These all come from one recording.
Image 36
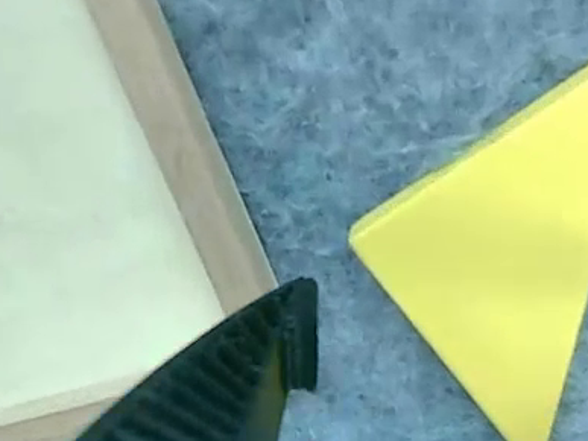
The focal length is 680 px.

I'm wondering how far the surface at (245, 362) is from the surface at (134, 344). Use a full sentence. Taking depth into account, the surface at (134, 344) and the surface at (245, 362) are 6.8 centimeters apart.
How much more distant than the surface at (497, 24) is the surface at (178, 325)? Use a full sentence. How much farther the surface at (178, 325) is than the surface at (497, 24) from the camera: 3.7 centimeters.
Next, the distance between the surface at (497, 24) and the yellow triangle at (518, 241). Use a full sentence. The distance separating the surface at (497, 24) and the yellow triangle at (518, 241) is roughly 4.1 centimeters.
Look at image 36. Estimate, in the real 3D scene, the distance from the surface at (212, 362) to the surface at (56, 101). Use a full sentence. The real-world distance between the surface at (212, 362) and the surface at (56, 101) is approximately 7.0 centimeters.
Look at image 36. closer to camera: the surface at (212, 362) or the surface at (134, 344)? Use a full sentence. Of the surface at (212, 362) and the surface at (134, 344), nearest the camera position is the surface at (212, 362).
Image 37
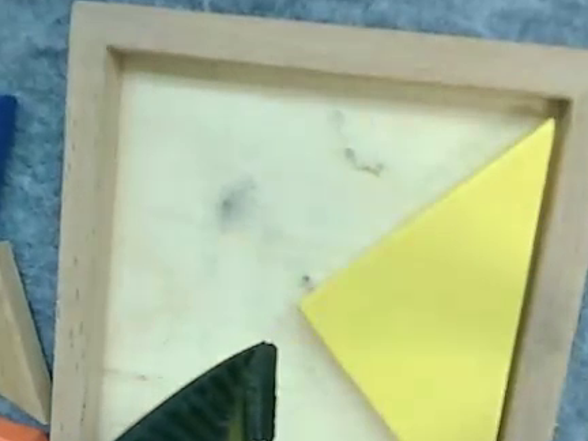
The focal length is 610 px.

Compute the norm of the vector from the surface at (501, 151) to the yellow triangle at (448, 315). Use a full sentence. The estimated distance from the yellow triangle at (448, 315) to the surface at (501, 151) is 3.7 centimeters.
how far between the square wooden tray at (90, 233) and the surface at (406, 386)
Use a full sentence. The 3D distance between the square wooden tray at (90, 233) and the surface at (406, 386) comes to 8.3 centimeters.
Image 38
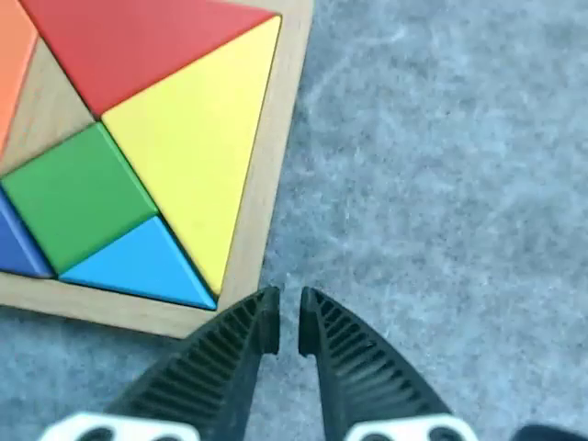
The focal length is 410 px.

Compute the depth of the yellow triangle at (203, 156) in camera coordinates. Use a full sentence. Along the camera's viewing axis, the yellow triangle at (203, 156) is 13.0 centimeters out.
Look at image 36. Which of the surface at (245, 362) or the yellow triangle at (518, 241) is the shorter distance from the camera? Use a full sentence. Of the surface at (245, 362) and the yellow triangle at (518, 241), the lower depth value goes to the surface at (245, 362).
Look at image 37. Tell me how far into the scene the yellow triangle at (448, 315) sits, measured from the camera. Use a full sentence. From where the picture was taken, the yellow triangle at (448, 315) is about 13.3 centimeters away.
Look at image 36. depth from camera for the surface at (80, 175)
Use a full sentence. The surface at (80, 175) has a depth from the camera of 14.7 centimeters.
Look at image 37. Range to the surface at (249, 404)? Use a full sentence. The distance from the camera to the surface at (249, 404) is 10.5 centimeters.
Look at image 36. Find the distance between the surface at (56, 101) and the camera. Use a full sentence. Relative to the camera, the surface at (56, 101) sits at a depth of 14.2 centimeters.
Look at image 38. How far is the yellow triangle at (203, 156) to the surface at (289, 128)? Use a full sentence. The distance from the yellow triangle at (203, 156) to the surface at (289, 128) is 3.1 centimeters.
